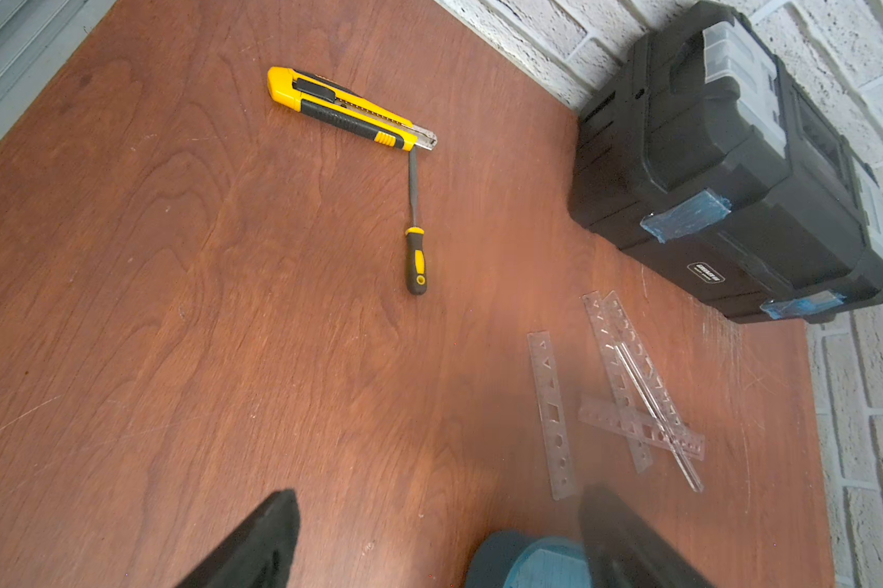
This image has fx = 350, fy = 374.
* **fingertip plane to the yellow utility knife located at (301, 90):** 29 centimeters
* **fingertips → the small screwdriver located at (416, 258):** 25 centimeters
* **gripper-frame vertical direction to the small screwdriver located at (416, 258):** down
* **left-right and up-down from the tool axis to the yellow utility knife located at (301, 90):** left: 12 centimeters / up: 10 centimeters
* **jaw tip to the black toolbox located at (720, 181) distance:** 41 centimeters
